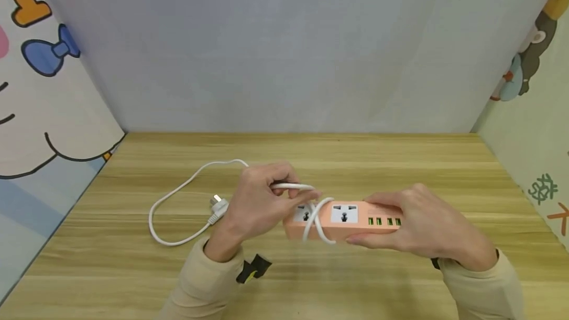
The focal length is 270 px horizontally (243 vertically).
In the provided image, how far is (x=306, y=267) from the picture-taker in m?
0.493

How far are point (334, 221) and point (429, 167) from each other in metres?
0.440

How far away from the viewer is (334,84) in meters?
0.668

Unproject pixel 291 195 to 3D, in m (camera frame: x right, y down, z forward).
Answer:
(0.009, 0.048, 0.332)

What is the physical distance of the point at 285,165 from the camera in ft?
1.066

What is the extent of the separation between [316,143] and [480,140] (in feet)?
1.485

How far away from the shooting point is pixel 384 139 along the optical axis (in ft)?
2.418

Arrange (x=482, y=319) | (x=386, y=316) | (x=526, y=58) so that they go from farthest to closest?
(x=526, y=58) → (x=386, y=316) → (x=482, y=319)

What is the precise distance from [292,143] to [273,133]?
0.240 feet

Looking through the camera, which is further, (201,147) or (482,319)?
(201,147)

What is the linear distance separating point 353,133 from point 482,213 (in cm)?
36.3

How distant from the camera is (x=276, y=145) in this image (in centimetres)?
73.4

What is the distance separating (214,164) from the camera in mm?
622

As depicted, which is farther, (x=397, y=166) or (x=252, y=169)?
(x=397, y=166)

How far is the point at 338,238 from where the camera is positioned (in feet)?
1.122

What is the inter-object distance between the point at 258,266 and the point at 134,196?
40.5 cm

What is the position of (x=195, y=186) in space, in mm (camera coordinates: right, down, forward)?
(-206, 69, 624)

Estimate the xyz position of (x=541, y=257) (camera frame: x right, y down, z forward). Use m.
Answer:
(0.476, 0.200, 0.491)

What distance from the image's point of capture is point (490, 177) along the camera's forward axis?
627 mm

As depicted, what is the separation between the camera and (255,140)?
0.754m

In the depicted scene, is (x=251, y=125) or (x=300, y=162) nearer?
(x=300, y=162)

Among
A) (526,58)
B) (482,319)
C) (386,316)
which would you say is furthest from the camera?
(526,58)

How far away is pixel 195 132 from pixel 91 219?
34.0 cm
